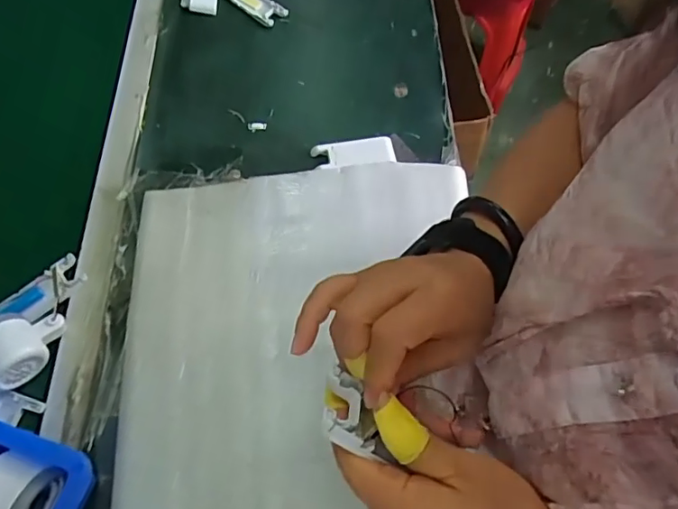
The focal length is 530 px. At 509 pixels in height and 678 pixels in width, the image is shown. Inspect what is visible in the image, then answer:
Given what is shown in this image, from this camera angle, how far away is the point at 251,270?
23.11 inches

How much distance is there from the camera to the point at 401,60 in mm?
749

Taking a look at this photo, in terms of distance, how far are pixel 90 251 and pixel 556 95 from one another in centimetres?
148.1

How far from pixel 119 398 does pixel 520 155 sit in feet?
1.421

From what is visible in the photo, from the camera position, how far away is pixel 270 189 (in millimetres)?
624

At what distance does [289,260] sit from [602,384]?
38.7cm

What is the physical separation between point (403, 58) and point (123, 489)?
2.054ft

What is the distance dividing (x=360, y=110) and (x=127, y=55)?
13.13 inches

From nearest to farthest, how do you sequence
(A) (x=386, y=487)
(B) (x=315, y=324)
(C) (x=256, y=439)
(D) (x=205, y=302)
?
(A) (x=386, y=487) < (B) (x=315, y=324) < (C) (x=256, y=439) < (D) (x=205, y=302)

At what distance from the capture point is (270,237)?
0.604 metres

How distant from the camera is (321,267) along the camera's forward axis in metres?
0.594

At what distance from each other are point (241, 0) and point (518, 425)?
69.4 cm

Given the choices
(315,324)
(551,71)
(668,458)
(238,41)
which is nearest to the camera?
(668,458)

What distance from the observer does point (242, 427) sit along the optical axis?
1.699 ft

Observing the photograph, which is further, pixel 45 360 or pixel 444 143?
pixel 444 143

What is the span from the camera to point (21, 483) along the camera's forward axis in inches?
17.96

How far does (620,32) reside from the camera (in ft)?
6.087

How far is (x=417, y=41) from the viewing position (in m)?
0.751

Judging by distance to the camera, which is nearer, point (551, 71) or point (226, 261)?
point (226, 261)

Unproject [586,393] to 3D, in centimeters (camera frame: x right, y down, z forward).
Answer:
(12.0, 6.6, 26.2)

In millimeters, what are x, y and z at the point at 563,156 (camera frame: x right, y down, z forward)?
(171, -75, 397)

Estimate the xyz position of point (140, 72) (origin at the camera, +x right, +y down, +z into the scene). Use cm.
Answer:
(-26.7, -24.5, 69.9)

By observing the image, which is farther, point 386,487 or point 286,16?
point 286,16
